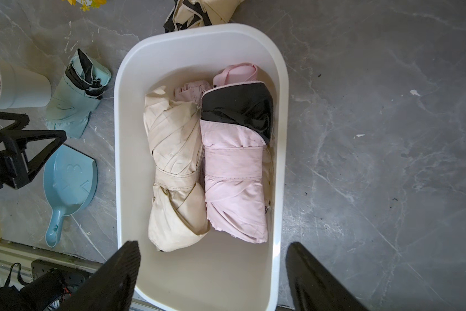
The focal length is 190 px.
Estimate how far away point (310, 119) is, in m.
0.253
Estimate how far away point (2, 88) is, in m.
0.349
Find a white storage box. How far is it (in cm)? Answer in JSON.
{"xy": [222, 273], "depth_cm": 21.8}
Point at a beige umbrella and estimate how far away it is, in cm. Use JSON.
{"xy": [207, 7], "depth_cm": 23.8}
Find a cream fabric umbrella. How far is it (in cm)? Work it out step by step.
Location: (178, 225)
Edges: (174, 100), (179, 248)
Span in the image = √((179 - 174)² + (248 - 100)²) = 148 px
Physical span ≈ 15.9 cm
Depth = focal length · physical span / span in the image = 190 · 15.9 / 148 = 20.4 cm
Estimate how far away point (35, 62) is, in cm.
45.0
